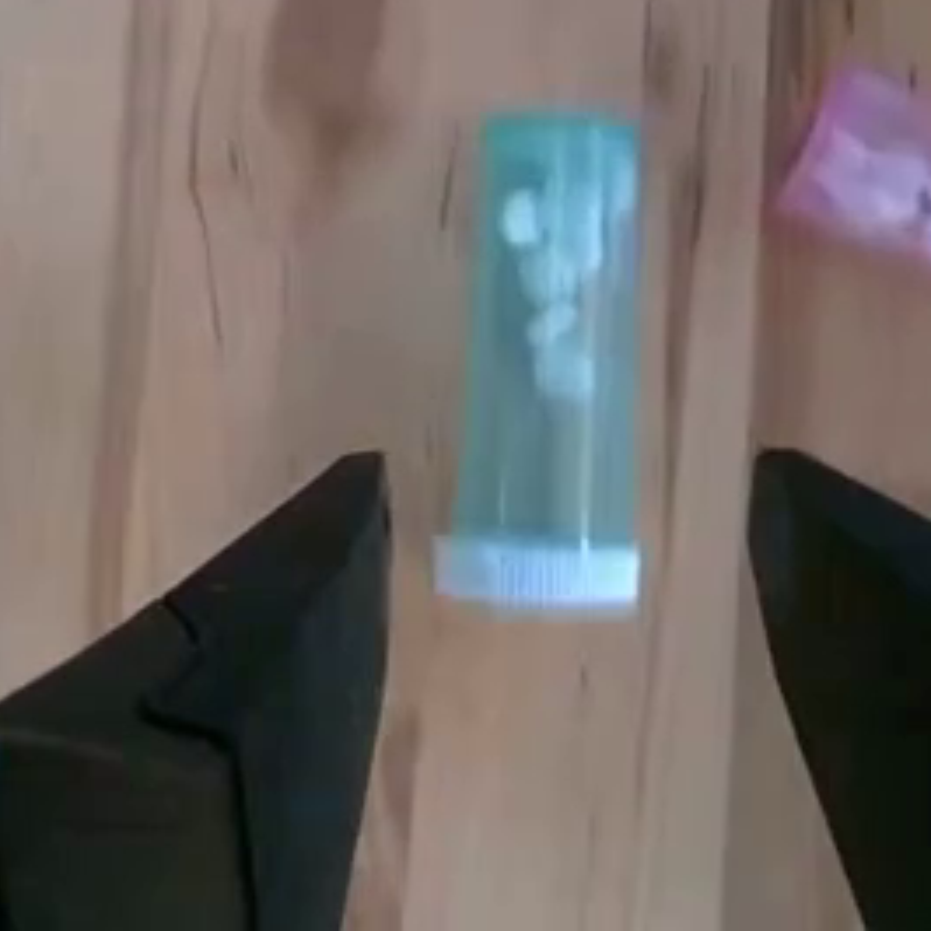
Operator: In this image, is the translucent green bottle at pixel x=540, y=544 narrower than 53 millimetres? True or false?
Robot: True
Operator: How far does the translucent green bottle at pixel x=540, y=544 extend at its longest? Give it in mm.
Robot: 68 millimetres
